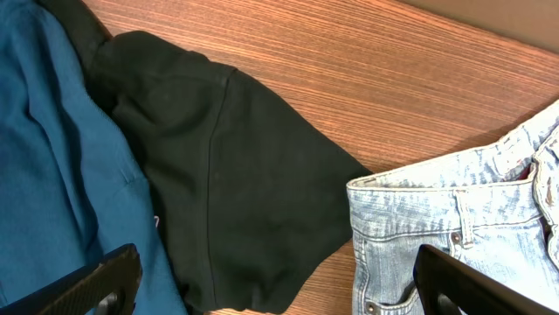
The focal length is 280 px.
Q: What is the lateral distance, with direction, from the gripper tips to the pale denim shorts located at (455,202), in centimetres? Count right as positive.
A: 15.3
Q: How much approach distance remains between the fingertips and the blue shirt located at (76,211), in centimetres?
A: 10.1
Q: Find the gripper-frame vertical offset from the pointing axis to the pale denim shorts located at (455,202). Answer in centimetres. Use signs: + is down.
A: 7.0
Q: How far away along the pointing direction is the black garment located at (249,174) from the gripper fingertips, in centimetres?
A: 14.2
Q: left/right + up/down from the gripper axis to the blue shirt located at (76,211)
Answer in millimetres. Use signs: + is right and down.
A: (-153, 57)
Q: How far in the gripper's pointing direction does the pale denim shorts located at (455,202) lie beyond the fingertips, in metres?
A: 0.132
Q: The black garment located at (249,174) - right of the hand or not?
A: No.
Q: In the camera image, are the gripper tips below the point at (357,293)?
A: No.
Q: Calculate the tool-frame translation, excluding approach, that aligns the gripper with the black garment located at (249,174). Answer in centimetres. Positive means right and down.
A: (-2.6, 4.8)
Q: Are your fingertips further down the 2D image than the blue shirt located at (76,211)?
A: Yes.
